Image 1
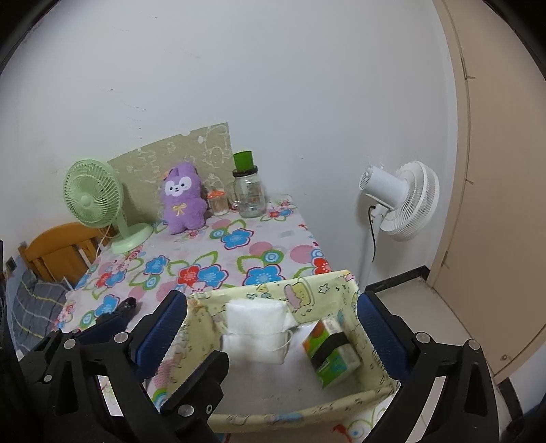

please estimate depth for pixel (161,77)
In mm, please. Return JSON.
{"estimate_mm": 471}
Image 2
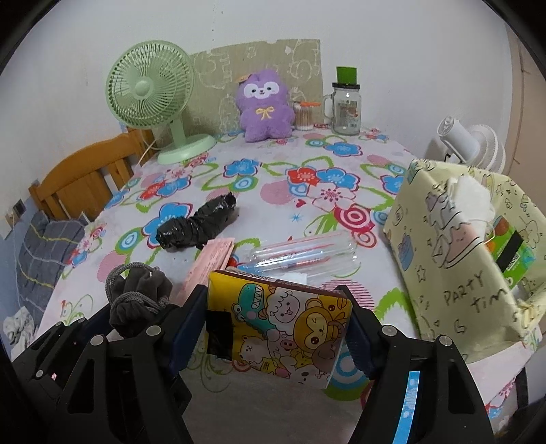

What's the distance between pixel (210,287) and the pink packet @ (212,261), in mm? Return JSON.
{"estimate_mm": 97}
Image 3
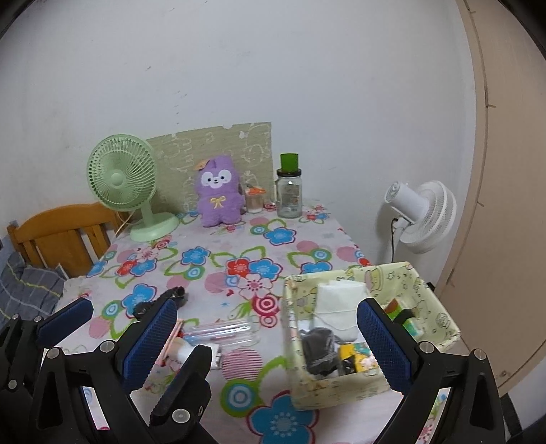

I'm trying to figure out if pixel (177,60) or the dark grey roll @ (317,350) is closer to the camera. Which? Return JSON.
{"estimate": "dark grey roll @ (317,350)"}
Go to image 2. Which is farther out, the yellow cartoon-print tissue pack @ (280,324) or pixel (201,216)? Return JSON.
{"estimate": "pixel (201,216)"}
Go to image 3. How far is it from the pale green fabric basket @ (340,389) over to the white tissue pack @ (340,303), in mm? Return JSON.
{"estimate_mm": 128}
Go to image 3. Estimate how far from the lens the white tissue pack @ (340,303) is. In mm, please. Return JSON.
{"estimate_mm": 263}
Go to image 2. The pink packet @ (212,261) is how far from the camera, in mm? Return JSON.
{"estimate_mm": 199}
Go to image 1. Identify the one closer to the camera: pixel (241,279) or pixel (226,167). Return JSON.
{"estimate": "pixel (241,279)"}
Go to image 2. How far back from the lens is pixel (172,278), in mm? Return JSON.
{"estimate_mm": 207}
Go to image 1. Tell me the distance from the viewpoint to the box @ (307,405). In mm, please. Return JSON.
{"estimate_mm": 177}
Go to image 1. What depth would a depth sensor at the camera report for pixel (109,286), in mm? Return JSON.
{"estimate_mm": 417}
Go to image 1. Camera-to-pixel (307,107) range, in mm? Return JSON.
{"estimate_mm": 596}
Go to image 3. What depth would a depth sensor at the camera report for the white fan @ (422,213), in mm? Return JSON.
{"estimate_mm": 662}
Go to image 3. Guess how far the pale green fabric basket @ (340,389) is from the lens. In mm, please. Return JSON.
{"estimate_mm": 144}
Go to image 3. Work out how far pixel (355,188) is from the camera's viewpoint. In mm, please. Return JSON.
{"estimate_mm": 811}
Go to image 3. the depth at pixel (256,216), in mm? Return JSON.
{"estimate_mm": 686}
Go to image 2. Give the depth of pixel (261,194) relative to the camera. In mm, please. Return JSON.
{"estimate_mm": 304}
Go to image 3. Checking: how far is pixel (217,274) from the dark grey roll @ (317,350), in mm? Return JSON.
{"estimate_mm": 279}
